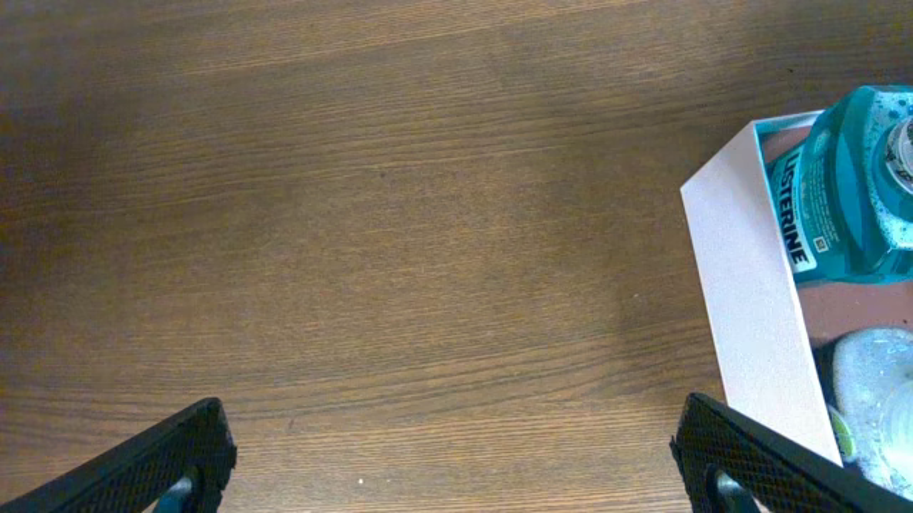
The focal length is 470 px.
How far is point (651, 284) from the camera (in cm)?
29.9
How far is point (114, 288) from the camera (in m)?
0.34
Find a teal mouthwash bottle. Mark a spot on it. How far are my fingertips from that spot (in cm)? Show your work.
Where the fingertips would meet: at (452, 421), depth ~ 9.5 cm
Teal mouthwash bottle: at (842, 178), depth ~ 17.6 cm
Ahead = object depth - fingertip depth = 17.6 - 9.5 = 8.1 cm
Right of the fingertips ~ 14.9 cm
Down from the fingertips ~ -6.4 cm
Distance = sqrt(ahead**2 + right**2 + down**2) = sqrt(8.1**2 + 14.9**2 + (-6.4)**2) = 18.1 cm
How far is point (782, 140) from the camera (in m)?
0.23
